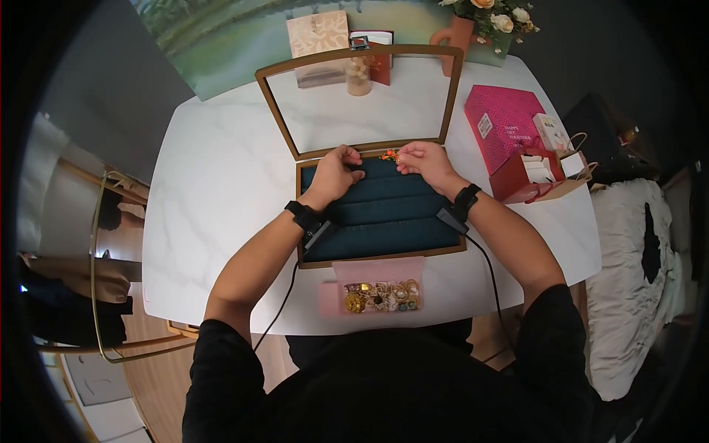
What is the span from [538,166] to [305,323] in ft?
2.047

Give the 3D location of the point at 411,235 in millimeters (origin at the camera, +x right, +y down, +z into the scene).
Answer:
(101, 13, 453)

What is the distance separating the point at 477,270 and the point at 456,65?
16.76 inches

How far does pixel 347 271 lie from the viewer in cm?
46.0

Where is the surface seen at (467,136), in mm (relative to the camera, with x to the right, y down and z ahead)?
(276, -241, 513)

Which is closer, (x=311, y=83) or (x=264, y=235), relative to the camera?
(x=264, y=235)

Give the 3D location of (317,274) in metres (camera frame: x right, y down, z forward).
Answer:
(-0.091, 0.094, 0.457)

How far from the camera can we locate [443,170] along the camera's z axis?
16.07 inches

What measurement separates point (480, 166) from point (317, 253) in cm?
44.7

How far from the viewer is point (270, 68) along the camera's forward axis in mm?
288

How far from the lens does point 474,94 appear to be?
44.3cm

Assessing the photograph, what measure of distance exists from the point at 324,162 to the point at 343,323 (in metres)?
0.325

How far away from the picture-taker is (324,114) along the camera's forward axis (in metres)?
0.558

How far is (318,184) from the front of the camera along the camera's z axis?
408 mm

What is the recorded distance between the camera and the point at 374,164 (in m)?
0.495

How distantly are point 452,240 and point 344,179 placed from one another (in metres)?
0.250

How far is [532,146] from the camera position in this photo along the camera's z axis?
1.252ft

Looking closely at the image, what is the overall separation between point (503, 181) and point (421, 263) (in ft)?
0.864

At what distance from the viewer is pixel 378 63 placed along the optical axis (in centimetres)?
49.7
